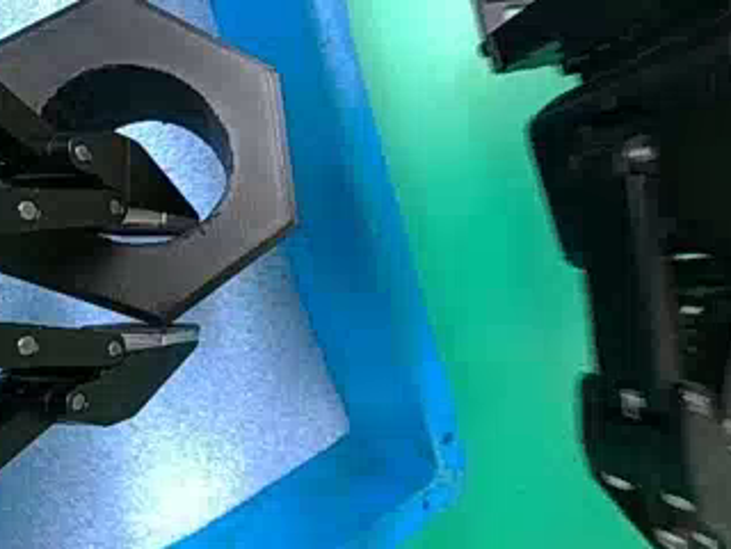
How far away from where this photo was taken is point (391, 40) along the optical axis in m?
0.378

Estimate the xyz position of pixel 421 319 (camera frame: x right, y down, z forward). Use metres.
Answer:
(0.029, 0.023, 0.250)

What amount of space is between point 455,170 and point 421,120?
0.051 metres

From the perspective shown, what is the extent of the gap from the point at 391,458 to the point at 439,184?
21.9 centimetres

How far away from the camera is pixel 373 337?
263 millimetres

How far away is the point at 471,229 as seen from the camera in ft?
1.373

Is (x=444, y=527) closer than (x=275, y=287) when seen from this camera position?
No

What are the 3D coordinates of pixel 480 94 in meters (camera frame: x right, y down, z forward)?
(0.101, -0.157, 0.427)

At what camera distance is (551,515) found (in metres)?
0.472

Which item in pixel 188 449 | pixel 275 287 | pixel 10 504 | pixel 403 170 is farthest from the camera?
pixel 403 170

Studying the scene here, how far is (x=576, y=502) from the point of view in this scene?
49.2cm

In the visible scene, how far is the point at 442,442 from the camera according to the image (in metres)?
0.258

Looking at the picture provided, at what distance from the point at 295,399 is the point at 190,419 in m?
0.061

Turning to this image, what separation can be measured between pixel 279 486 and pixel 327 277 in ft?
0.413

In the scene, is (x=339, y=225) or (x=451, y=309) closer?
(x=339, y=225)

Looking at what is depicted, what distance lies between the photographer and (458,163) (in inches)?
16.19

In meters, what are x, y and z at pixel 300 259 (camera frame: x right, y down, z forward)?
(-0.038, -0.009, 0.297)

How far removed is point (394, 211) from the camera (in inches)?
9.52

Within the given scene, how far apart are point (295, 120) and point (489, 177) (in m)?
0.226

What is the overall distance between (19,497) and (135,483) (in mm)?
48

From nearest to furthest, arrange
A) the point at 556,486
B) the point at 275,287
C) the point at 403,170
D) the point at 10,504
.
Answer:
1. the point at 10,504
2. the point at 275,287
3. the point at 403,170
4. the point at 556,486

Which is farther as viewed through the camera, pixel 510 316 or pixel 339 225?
pixel 510 316

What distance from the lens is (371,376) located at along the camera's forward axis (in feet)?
0.909
